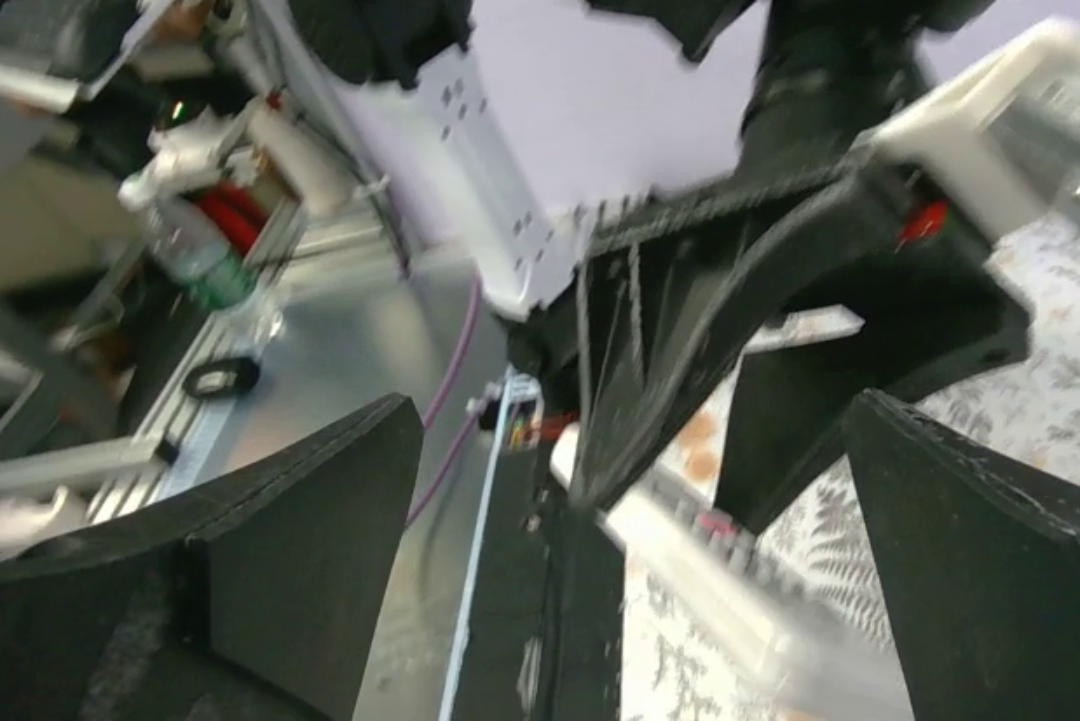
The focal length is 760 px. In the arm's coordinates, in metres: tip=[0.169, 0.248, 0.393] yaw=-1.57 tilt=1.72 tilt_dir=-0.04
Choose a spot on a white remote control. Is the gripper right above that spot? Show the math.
White remote control: pixel (801, 655)
Where the gripper would land: (696, 549)
Gap right in the image: about 0.022 m
Gap up in the image: about -0.031 m
Image right, in the arm's axes = (cos(yaw), sin(yaw)) = (cos(-1.57), sin(-1.57)) = (0.001, -1.000)
Image up, in the arm's axes = (-sin(yaw), cos(yaw)) = (1.000, 0.001)
Move = gap right * image right + gap up * image up = 0.022 * (0.001, -1.000) + (-0.031) * (1.000, 0.001) = (-0.031, -0.022) m
New position = tip + move = (0.169, 0.248) + (-0.031, -0.022) = (0.138, 0.226) m
Distance to move = sqrt((-0.031)^2 + (-0.022)^2) = 0.038 m
Lined up (within 0.02 m)? 0.038 >= 0.02, so no
